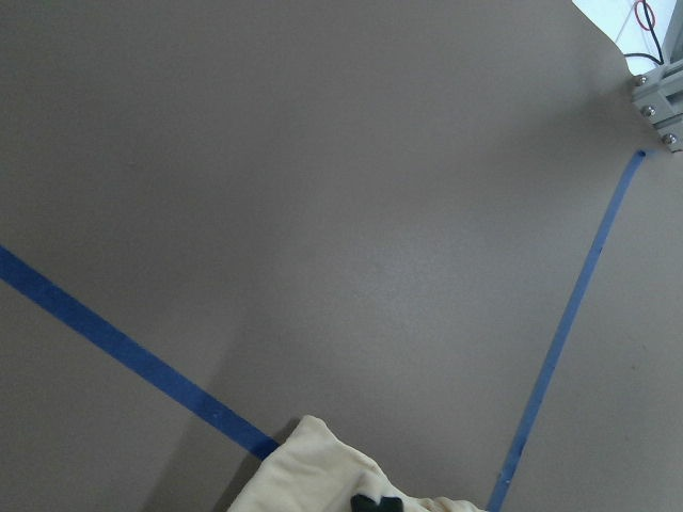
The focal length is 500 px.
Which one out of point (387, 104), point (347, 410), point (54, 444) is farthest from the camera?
point (387, 104)

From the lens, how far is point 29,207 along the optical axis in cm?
20.5

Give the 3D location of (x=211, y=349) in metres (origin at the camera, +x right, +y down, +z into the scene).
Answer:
(-0.060, 0.042, 0.229)

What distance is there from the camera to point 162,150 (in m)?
0.233

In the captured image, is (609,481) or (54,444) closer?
(54,444)

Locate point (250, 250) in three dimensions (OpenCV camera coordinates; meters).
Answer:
(-0.045, -0.004, 0.245)

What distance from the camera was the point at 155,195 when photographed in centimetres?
22.8

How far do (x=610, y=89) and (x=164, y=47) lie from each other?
0.347 meters

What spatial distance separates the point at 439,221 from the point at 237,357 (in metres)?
0.145

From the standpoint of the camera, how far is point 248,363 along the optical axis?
23.5 cm

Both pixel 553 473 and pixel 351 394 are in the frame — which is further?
pixel 553 473

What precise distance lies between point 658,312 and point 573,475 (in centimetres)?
15.5

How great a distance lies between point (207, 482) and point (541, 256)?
0.248 m

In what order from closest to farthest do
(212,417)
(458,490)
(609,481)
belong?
1. (212,417)
2. (458,490)
3. (609,481)

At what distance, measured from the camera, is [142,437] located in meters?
0.210

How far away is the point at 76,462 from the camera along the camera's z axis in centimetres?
19.8

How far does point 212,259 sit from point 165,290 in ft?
0.084

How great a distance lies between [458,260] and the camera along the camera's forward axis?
0.303 meters

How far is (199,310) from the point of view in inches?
9.01

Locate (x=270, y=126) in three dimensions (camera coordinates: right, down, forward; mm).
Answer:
(-38, -70, 260)

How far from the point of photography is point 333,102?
0.280 meters

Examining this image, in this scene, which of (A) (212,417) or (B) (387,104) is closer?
(A) (212,417)

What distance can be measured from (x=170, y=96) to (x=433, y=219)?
0.525 ft
